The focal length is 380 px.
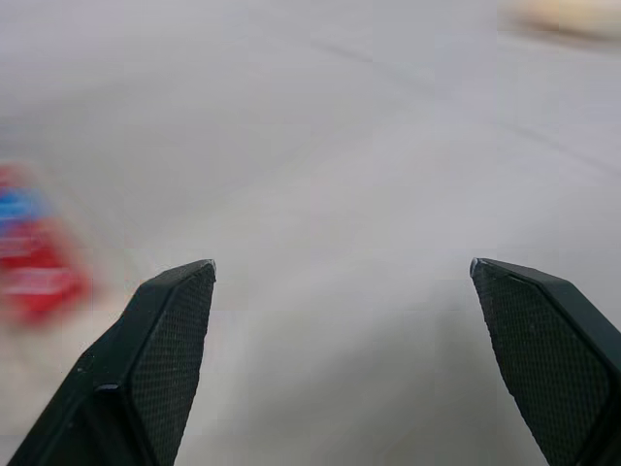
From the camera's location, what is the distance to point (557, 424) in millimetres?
68

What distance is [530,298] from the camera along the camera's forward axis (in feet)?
0.247

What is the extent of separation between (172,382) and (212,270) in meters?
0.035

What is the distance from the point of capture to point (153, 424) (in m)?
0.064

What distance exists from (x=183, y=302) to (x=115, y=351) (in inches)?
0.74

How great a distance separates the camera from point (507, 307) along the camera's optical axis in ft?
0.276

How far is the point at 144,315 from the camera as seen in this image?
0.220 ft

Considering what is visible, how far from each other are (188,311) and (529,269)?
0.245 feet

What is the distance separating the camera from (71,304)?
156mm

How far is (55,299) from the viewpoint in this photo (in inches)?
6.20

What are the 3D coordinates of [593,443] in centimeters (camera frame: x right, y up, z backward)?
(4.5, -3.3, -6.0)

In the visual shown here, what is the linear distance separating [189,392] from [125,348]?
0.026 meters

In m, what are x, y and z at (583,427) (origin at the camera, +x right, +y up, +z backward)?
(0.044, -0.031, -0.061)

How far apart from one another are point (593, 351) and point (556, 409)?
0.60 inches

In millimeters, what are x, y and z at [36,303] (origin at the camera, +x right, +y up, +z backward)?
(-111, -29, -156)

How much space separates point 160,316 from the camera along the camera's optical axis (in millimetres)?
67

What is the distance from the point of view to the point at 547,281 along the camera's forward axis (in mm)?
76

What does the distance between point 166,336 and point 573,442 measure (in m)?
0.071
